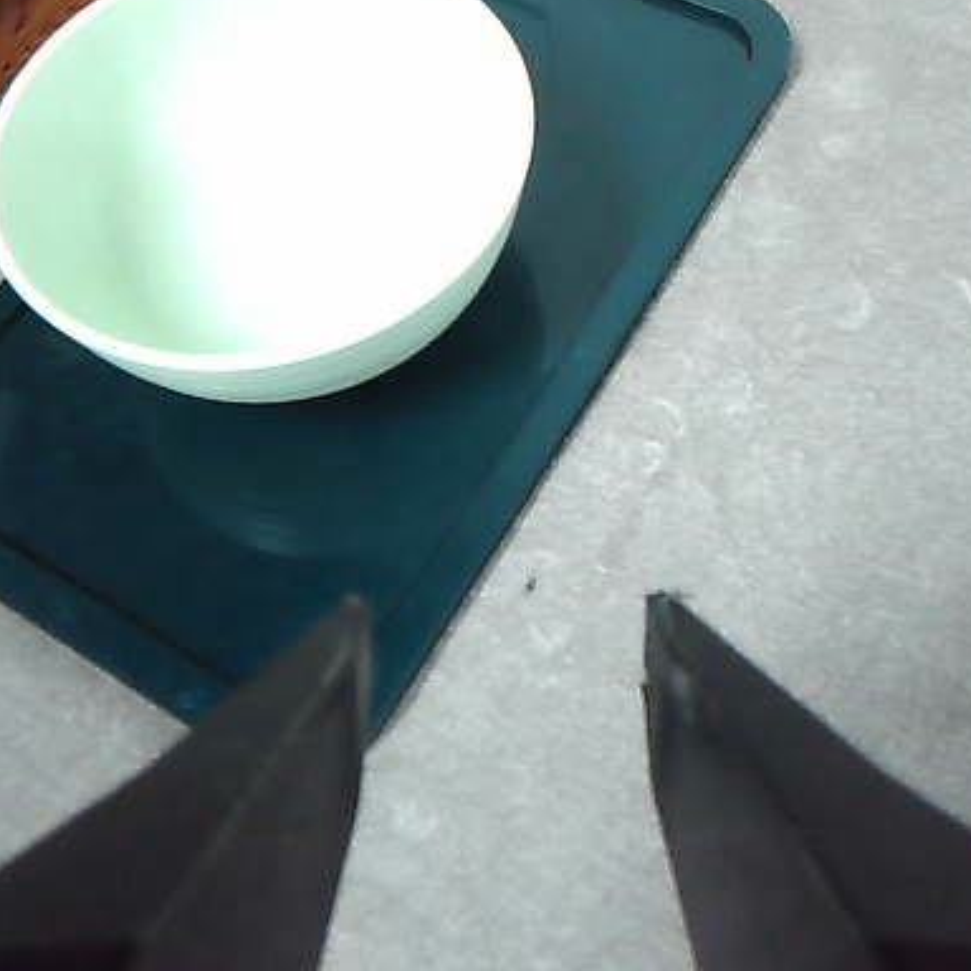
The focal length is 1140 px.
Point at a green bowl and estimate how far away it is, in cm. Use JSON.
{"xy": [259, 165], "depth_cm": 32.6}
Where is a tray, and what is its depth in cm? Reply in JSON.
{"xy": [633, 137], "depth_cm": 34.2}
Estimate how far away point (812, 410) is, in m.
0.30
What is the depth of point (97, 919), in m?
0.07
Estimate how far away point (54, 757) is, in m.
0.27
